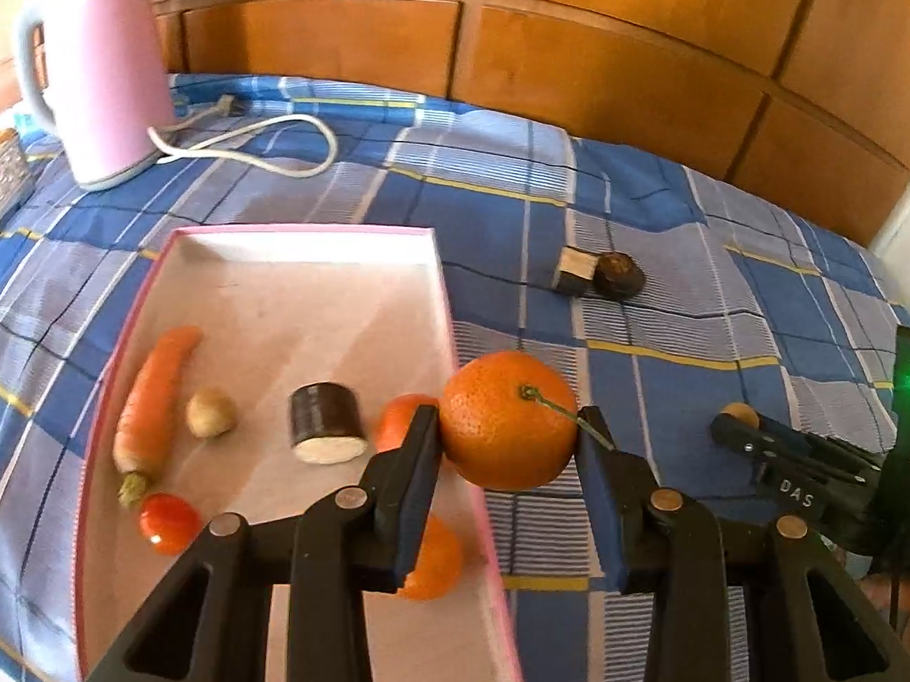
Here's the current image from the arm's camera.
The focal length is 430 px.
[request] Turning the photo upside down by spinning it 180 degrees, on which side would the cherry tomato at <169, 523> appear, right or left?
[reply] right
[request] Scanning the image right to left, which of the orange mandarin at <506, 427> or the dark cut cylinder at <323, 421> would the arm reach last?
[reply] the dark cut cylinder
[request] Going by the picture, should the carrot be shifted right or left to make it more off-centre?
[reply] left
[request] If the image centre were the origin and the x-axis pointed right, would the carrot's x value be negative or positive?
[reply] negative
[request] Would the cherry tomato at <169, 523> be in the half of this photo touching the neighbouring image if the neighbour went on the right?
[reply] no
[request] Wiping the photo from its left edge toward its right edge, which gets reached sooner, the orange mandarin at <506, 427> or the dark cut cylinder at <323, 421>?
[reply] the dark cut cylinder
